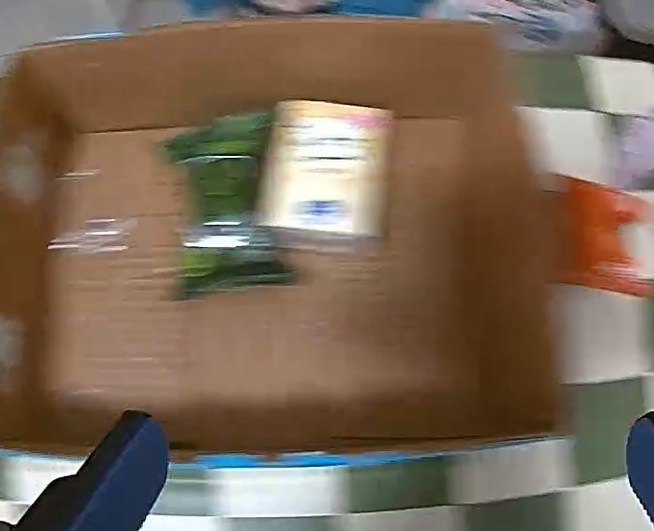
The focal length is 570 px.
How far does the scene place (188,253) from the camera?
367mm

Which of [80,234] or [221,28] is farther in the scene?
[80,234]

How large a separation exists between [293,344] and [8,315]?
19.6cm

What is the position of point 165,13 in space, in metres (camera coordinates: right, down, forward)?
(-0.431, -0.642, 1.333)

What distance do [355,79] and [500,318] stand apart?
189 millimetres

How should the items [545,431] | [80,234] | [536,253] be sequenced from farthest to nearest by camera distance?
[80,234], [536,253], [545,431]

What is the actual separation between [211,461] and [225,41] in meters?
0.248

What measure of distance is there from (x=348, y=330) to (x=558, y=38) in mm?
863

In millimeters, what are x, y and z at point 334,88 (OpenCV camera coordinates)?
(4, -124, 386)

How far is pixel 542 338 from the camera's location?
0.289 meters

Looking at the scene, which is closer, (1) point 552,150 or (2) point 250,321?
(2) point 250,321

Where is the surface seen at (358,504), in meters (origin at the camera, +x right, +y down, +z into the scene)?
(0.018, 0.159, 0.355)

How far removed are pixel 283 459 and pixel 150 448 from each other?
161 mm

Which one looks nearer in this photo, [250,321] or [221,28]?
[221,28]

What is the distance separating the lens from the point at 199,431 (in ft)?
1.179

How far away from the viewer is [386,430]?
0.358 m

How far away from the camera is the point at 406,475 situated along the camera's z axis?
36.0cm

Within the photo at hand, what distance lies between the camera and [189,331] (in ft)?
1.243

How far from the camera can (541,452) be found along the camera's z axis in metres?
0.362

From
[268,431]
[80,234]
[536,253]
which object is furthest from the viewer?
[80,234]

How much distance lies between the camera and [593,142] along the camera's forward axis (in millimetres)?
429

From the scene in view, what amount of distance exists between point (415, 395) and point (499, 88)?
20.6 cm

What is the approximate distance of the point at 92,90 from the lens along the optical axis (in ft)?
1.222
